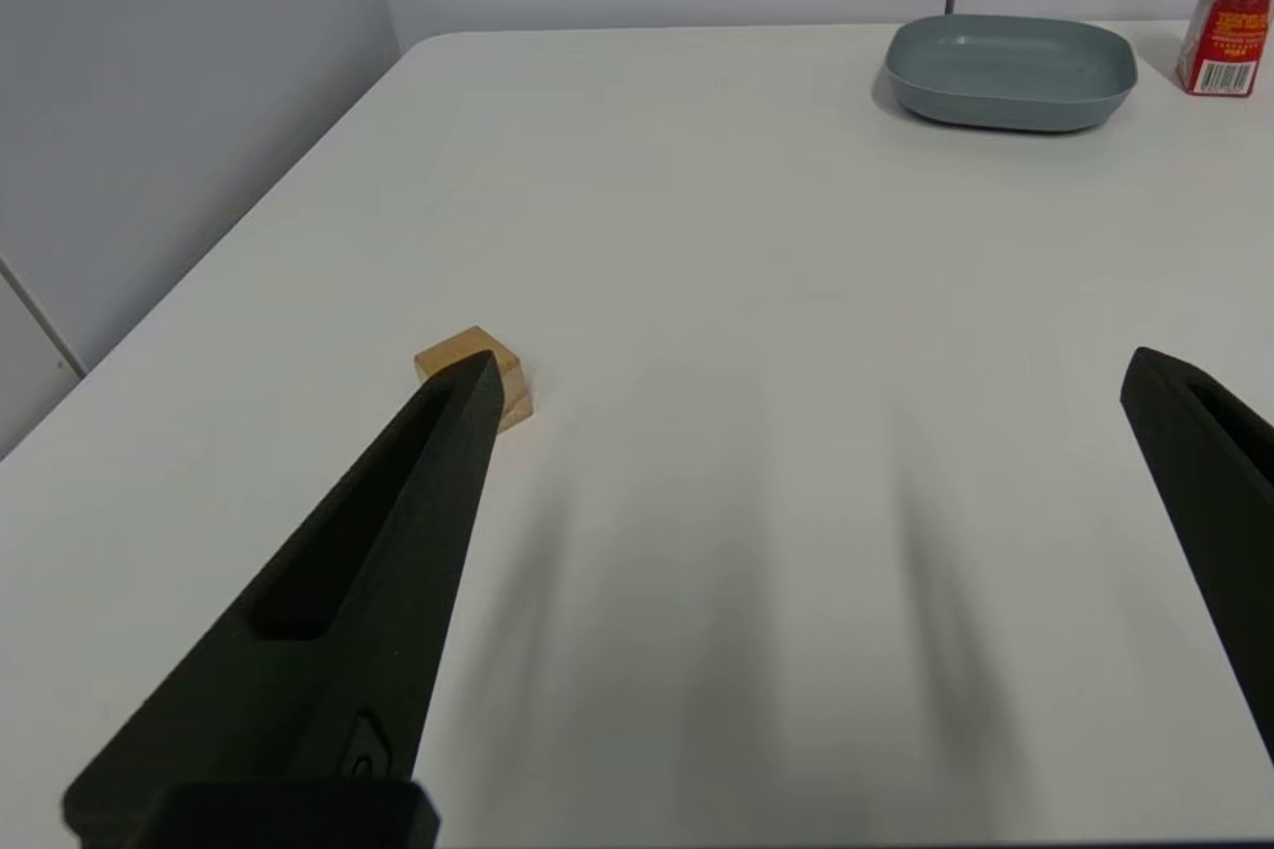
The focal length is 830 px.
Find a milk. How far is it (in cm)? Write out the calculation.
Pixel: (1233, 17)
Opposite edges: (1197, 4), (1268, 25)
Span in pixels = sqrt((1268 - 1197)^2 + (25 - 4)^2) = 74 px
True span: about 3.8 cm
Depth = focal length * true span / span in pixels = 830 * 3.8 / 74 = 42.6 cm
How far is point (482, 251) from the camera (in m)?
0.366
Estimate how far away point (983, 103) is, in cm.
42.6
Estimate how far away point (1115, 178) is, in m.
0.400
